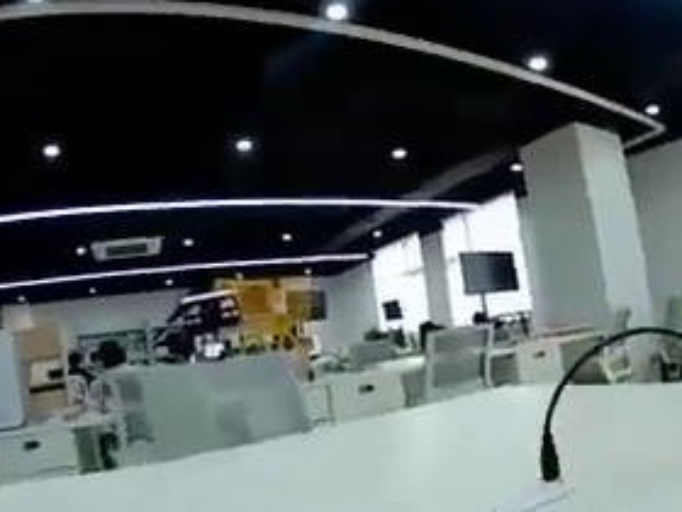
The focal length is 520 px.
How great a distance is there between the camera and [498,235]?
19.001 ft

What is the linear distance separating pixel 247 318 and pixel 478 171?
11.979 ft

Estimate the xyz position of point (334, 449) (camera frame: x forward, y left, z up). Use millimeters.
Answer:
(725, 16, -283)

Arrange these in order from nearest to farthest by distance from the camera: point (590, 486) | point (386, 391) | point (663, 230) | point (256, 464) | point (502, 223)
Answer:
point (590, 486) < point (256, 464) < point (386, 391) < point (663, 230) < point (502, 223)

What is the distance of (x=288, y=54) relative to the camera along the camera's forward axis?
3.31 m

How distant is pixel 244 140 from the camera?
4.36 metres

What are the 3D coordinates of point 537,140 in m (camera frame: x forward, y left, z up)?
(4.504, -1.786, 1.127)

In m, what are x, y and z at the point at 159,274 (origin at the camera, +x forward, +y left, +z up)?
(6.202, 2.298, -0.171)

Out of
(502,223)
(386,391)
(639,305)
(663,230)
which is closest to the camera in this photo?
(386,391)

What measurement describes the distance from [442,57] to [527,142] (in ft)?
5.87

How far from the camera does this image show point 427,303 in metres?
5.61

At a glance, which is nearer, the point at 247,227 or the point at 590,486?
the point at 590,486

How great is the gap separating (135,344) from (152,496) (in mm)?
5934

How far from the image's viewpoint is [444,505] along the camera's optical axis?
1.351 ft

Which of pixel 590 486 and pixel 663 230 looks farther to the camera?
pixel 663 230

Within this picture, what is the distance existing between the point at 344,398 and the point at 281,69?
2.31 meters

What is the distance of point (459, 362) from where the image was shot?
2673 mm

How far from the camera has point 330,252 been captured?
608.4 cm

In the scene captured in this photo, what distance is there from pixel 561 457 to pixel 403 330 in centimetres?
512.6

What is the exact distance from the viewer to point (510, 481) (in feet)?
1.44

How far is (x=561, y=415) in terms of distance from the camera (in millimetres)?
682

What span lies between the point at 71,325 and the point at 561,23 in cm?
605.4

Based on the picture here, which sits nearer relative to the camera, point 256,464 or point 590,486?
point 590,486
